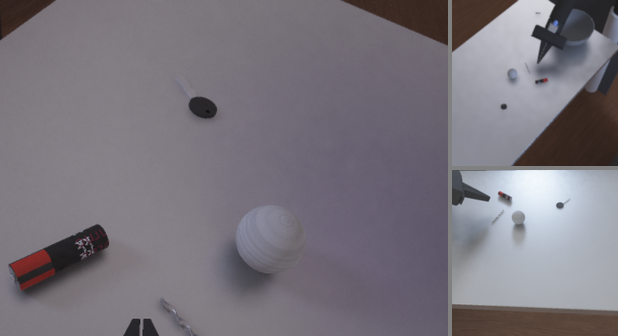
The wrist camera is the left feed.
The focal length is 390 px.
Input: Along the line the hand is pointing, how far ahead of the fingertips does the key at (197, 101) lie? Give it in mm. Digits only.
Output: 193
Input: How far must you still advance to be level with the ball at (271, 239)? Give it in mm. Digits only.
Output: 58
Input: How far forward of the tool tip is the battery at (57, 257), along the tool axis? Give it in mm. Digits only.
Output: 48
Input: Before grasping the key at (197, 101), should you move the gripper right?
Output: Yep
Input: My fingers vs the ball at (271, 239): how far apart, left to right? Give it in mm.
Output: 69 right
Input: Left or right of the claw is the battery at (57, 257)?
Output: left
